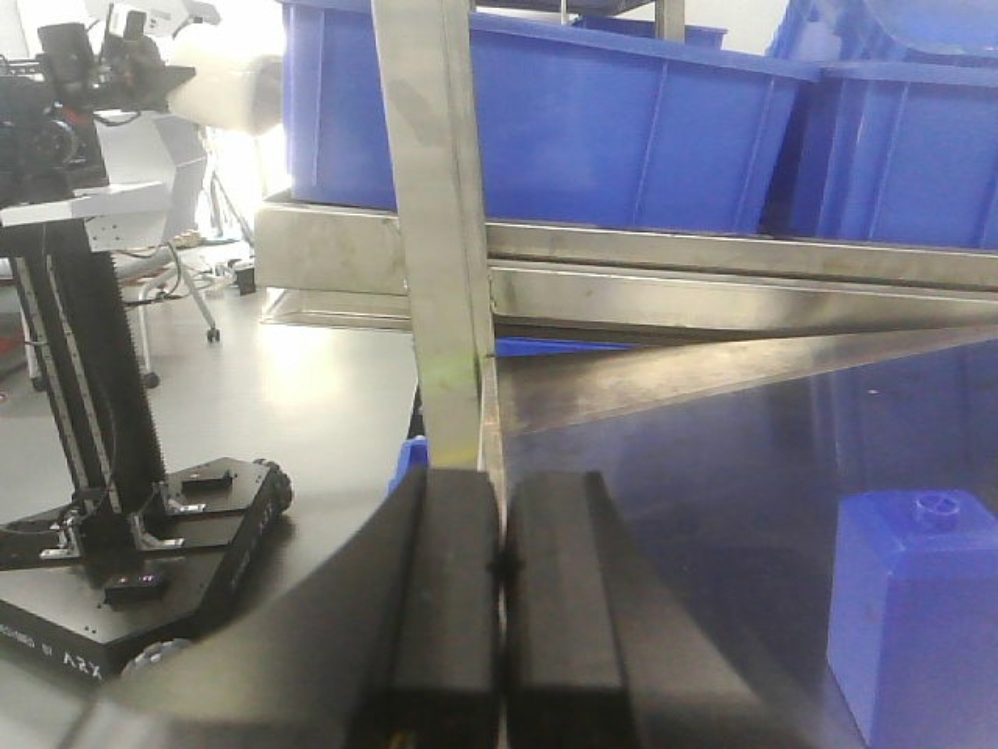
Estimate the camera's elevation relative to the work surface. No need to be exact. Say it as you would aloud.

Twenty-two centimetres.

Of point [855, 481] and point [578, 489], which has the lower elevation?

Point [855, 481].

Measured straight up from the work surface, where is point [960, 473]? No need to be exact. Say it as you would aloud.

Zero centimetres.

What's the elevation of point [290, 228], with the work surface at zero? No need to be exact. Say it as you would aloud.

Ten centimetres.

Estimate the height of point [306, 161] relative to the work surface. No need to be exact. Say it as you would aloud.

Fifteen centimetres.

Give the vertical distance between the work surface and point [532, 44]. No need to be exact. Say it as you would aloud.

Twenty-three centimetres.

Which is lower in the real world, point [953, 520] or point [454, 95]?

Point [953, 520].

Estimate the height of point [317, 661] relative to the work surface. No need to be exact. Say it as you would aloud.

Seventeen centimetres.

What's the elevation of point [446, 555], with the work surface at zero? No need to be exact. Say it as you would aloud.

Sixteen centimetres.

